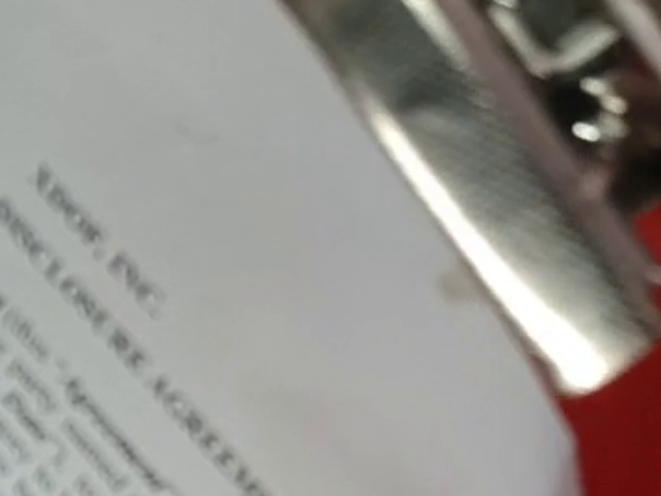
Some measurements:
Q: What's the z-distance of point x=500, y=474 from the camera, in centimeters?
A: 9.8cm
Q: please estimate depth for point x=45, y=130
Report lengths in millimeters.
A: 110mm
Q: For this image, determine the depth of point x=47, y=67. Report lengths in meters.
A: 0.108m
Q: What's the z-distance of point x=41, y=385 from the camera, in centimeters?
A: 11.8cm
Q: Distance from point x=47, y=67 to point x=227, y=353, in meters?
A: 0.039m
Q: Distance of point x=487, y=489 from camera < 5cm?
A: no
